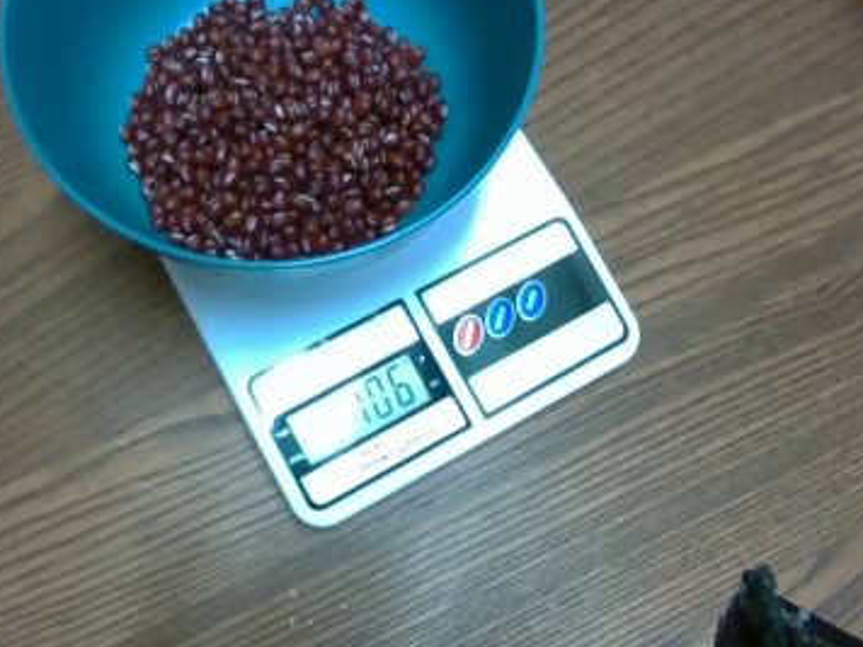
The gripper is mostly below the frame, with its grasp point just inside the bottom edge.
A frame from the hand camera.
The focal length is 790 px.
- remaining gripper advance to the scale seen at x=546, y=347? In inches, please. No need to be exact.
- 8 inches
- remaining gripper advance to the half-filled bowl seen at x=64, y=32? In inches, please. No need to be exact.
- 8 inches
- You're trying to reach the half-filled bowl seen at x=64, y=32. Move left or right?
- left
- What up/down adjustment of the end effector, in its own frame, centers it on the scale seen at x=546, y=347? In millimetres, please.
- 62 millimetres down
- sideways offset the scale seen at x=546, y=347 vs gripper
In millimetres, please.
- 74 millimetres to the right
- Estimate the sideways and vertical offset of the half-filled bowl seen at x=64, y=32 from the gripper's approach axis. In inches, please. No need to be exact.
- 4 inches to the left and 2 inches up
